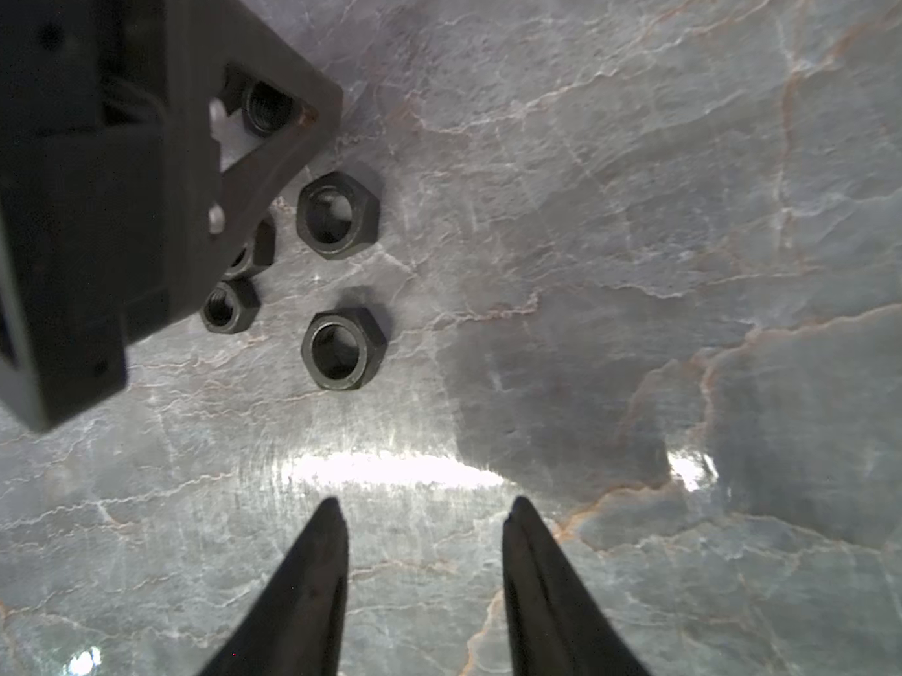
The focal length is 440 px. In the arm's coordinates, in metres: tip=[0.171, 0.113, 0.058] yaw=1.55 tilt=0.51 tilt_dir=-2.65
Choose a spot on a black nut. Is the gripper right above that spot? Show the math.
Black nut: pixel (337, 206)
Spot straight below the gripper: (458, 447)
Gap right in the image ≈ -0.042 m
Gap up in the image ≈ 0.073 m
Image right, in the arm's axes = (cos(yaw), sin(yaw)) = (cos(1.55), sin(1.55)) = (0.021, 1.000)
Image up, in the arm's axes = (-sin(yaw), cos(yaw)) = (-1.000, 0.021)
Move = gap right × image right + gap up × image up = -0.042 × (0.021, 1.000) + 0.073 × (-1.000, 0.021) = (-0.074, -0.040) m
Goal = tip + move = (0.171, 0.113) + (-0.074, -0.040) = (0.097, 0.073) m
Distance to move = √((-0.074)² + (-0.040)²) = 0.084 m
Lined up (within 0.02 m)? 0.084 ≥ 0.02, so no
